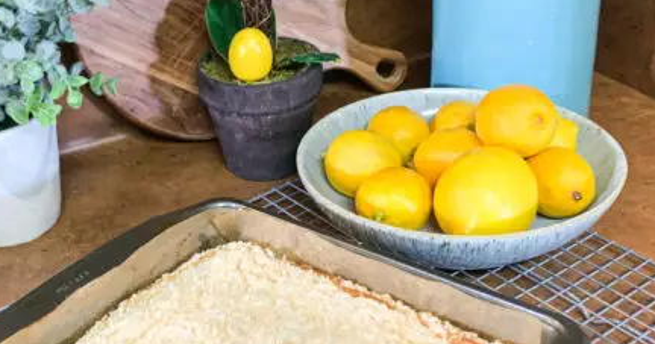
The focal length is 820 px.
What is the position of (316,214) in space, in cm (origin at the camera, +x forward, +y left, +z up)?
(82, 1, -4)

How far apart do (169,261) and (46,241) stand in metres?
0.19

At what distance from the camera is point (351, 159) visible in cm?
76

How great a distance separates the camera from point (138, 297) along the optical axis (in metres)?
0.65

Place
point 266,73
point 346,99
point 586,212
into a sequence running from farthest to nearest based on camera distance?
point 346,99, point 266,73, point 586,212

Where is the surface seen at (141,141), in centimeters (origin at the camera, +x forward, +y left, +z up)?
(100, 23, 4)

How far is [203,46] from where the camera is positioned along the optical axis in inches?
37.4

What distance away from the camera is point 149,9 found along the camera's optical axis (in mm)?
903

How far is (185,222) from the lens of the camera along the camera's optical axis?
0.69 metres

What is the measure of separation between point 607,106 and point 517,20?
0.25 metres

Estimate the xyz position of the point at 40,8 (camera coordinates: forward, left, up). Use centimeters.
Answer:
(70, 25, 14)

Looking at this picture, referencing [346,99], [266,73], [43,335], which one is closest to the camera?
[43,335]

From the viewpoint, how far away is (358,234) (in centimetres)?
72

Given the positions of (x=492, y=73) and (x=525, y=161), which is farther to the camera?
(x=492, y=73)

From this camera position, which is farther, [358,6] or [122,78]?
[358,6]

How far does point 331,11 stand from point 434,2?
142 mm

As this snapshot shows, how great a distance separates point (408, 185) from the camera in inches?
28.4

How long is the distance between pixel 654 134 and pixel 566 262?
0.96 feet

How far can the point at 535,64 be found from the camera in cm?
89

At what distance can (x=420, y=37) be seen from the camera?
1161 millimetres

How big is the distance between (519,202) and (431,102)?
9.1 inches

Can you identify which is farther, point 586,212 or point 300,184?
point 300,184

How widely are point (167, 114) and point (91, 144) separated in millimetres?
113
